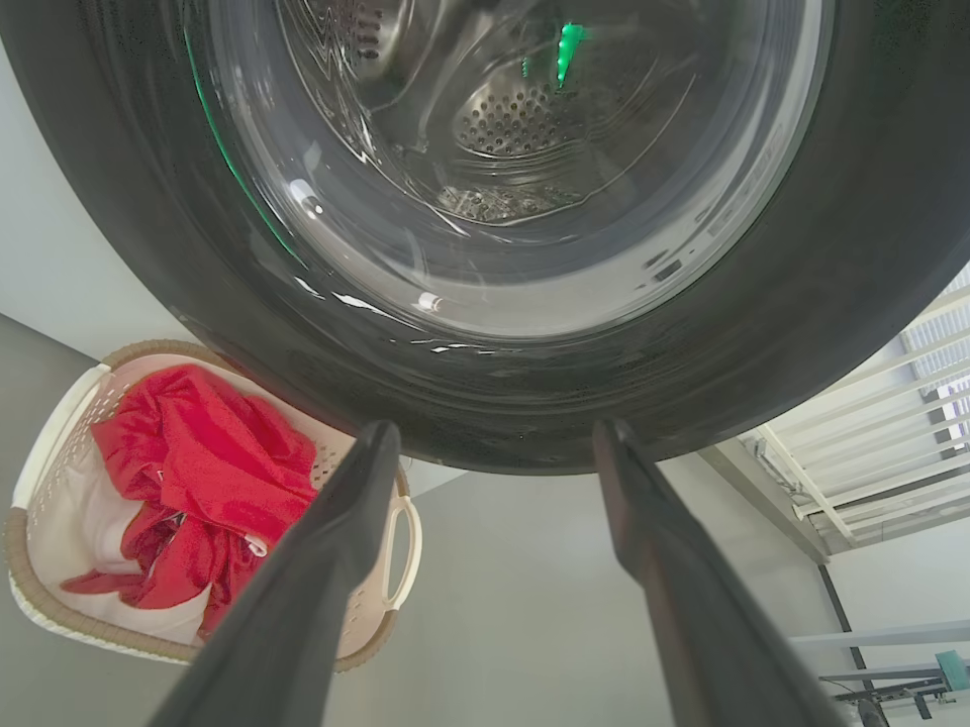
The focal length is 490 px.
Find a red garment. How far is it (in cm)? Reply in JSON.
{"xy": [209, 457], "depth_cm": 37.1}
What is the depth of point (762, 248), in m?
0.281
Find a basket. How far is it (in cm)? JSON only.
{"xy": [111, 377], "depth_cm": 36.0}
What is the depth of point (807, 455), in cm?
183.3
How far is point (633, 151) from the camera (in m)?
0.309
